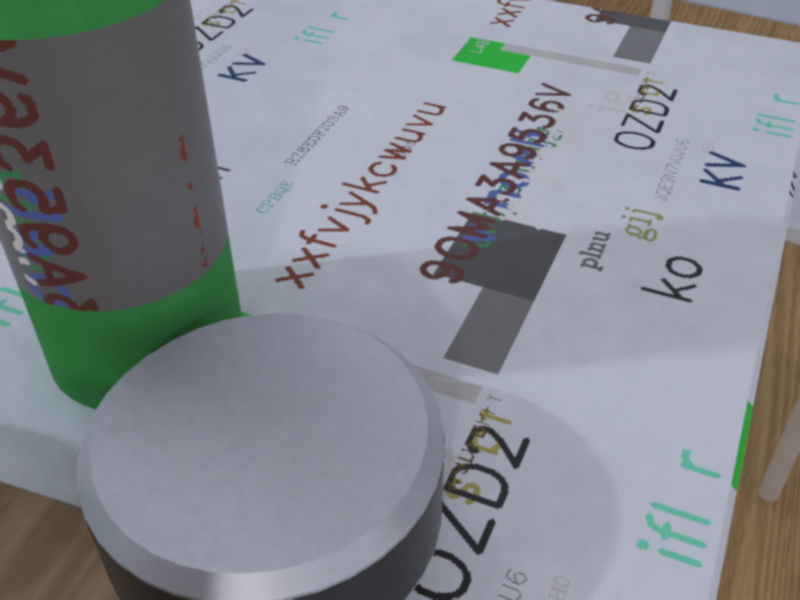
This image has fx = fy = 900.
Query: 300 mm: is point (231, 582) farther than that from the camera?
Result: no
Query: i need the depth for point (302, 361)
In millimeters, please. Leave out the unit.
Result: 224
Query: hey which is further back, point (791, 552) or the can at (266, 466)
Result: point (791, 552)
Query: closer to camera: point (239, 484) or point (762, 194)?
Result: point (239, 484)
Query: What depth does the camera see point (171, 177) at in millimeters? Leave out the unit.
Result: 220
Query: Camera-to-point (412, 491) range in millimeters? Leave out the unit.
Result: 195
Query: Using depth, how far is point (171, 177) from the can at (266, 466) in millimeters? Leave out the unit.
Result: 75
